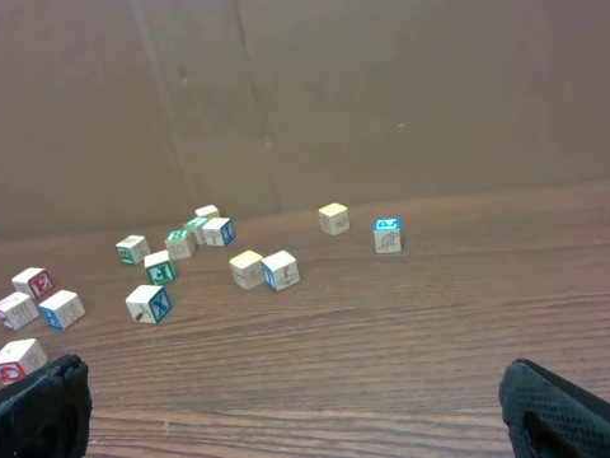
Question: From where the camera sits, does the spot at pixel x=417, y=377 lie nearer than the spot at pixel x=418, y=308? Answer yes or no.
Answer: Yes.

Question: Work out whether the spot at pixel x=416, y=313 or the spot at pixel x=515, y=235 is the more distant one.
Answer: The spot at pixel x=515, y=235.

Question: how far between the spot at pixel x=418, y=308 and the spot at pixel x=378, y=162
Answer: 274 millimetres.

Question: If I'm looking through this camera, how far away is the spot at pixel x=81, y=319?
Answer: 477 millimetres.

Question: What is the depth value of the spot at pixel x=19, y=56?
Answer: 621 millimetres.

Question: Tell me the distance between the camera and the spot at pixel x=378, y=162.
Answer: 602 millimetres.

